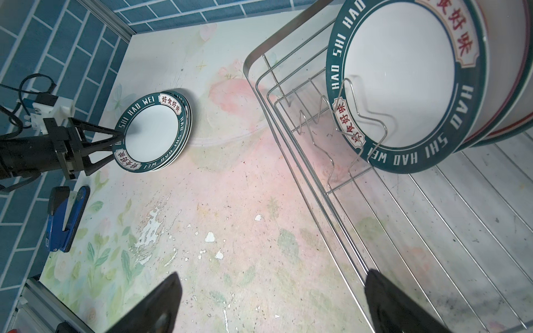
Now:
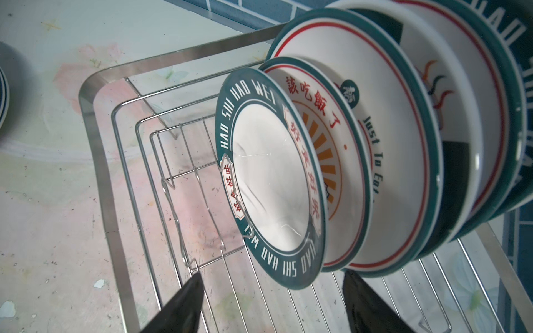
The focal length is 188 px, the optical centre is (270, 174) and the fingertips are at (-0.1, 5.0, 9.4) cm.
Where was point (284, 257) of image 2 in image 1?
[423, 145]
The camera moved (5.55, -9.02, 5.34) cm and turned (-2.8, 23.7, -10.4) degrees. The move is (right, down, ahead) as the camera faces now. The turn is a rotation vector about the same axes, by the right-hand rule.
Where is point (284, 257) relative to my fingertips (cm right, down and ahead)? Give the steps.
Same point in image 1: (423, 145)
Lens distortion: small
Without the rotation = (423, 145) rotated by (2.8, -23.7, 10.4) degrees = (325, 159)
Shift in y = 159 - 257 = -98 px
Pixels from centre = 159 - 174 = -15 px
Depth = (focal length × move down - pixels from centre × move ahead) / shift = (188 × (-9.02) - (-15) × 5.34) / (-98) = (-1695.76 - (-80.1)) / (-98) = -1615.66 / (-98) = 16.5 cm
Right of the camera ≈ 1.2 cm
Down from the camera ≈ 6.8 cm
Offset = (right, down, depth) - fingertips = (1.2, 6.8, 16.5) - (-0.1, 5.0, 9.4) = (1.3, 1.8, 7.1) cm
If I closed now, would that point be between the fingertips? no
